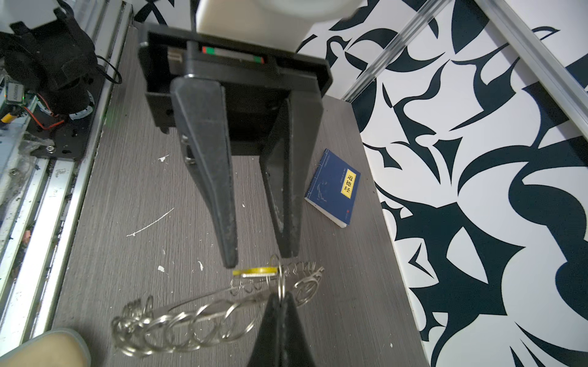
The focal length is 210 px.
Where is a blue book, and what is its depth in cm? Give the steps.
Location: (331, 193)
Edges: (312, 179), (355, 197)
Span in pixels = √((355 - 312)² + (197 - 179)²) = 47 px
True span ≈ 13.4 cm
Depth = focal length · true span / span in pixels = 210 · 13.4 / 47 = 59.9 cm
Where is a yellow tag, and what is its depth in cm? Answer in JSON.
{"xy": [350, 177], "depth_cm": 60.2}
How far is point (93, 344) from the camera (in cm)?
26.9
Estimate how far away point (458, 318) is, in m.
0.48
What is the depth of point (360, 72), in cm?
75.6
